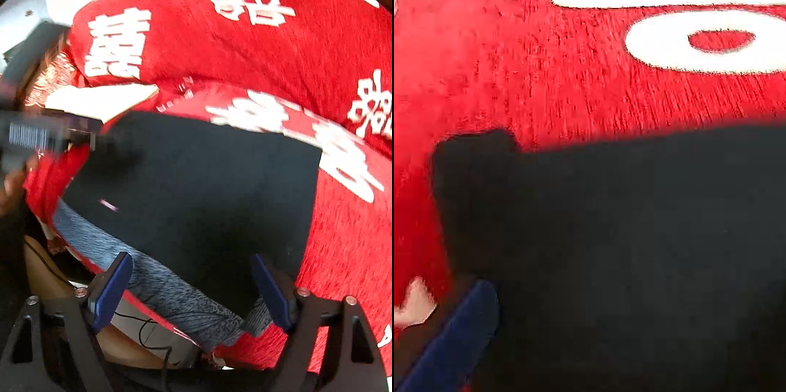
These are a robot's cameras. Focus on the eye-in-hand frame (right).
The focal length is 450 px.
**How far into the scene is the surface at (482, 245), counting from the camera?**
roughly 15.1 cm

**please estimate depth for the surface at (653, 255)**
roughly 13.8 cm

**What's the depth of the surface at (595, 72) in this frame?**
roughly 25.1 cm

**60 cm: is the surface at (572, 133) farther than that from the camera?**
no

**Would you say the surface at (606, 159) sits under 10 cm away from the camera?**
no

